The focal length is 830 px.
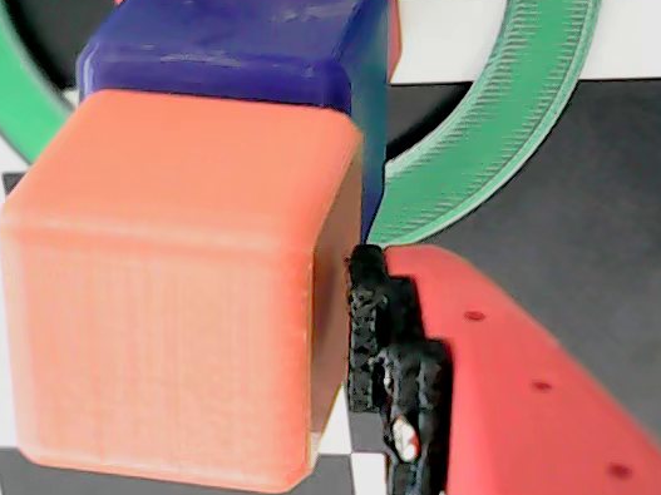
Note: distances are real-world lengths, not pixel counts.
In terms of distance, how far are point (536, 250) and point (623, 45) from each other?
0.095 feet

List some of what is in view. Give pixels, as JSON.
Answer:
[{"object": "green circle", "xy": [534, 113]}, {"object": "blue cube", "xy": [241, 33]}]

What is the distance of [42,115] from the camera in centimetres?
11.8

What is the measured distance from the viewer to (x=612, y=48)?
10.1cm

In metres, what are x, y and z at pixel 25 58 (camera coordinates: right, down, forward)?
(-0.044, -0.027, 0.116)

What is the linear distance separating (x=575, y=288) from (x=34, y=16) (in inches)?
3.34

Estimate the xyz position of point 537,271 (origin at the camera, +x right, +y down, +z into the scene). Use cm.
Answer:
(2.8, 0.3, 11.1)

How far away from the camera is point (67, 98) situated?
0.387 feet

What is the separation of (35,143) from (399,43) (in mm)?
55

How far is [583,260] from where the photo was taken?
0.358 feet

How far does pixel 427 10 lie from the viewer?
0.343 ft

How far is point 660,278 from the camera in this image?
0.107m

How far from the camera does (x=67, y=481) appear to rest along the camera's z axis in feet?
0.472

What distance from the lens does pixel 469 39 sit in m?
0.105
